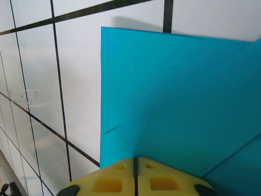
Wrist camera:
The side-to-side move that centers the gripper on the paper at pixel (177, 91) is 0.015 metres to the right.
